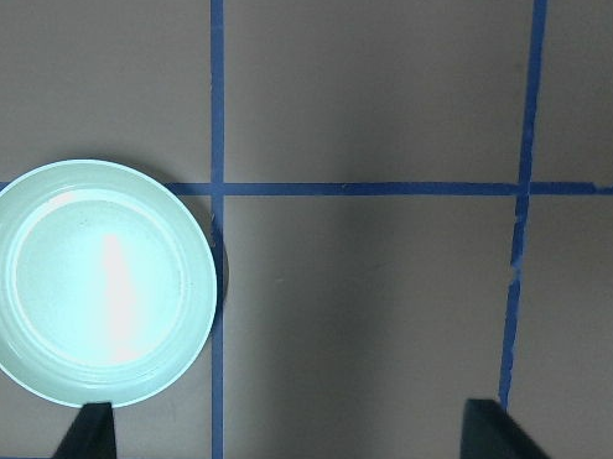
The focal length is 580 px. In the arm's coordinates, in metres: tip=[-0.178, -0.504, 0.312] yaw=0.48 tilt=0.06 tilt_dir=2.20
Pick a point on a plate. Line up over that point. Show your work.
Plate: at (91, 274)
Spot straight below the gripper: (272, 269)
Offset right in the image: about -0.146 m
Offset up in the image: about -0.001 m
Image right, in the arm's axes = (cos(yaw), sin(yaw)) = (cos(0.48), sin(0.48)) = (0.887, 0.462)
Image up, in the arm's axes = (-sin(yaw), cos(yaw)) = (-0.462, 0.887)
Move = offset right * image right + offset up * image up = -0.146 * (0.887, 0.462) + (-0.001) * (-0.462, 0.887) = (-0.129, -0.068) m
New position = tip + move = (-0.178, -0.504) + (-0.129, -0.068) = (-0.307, -0.572) m
Length of the move = sqrt((-0.129)^2 + (-0.068)^2) = 0.146 m
Lined up before the move (within 0.02 m)? 0.146 >= 0.02, so no
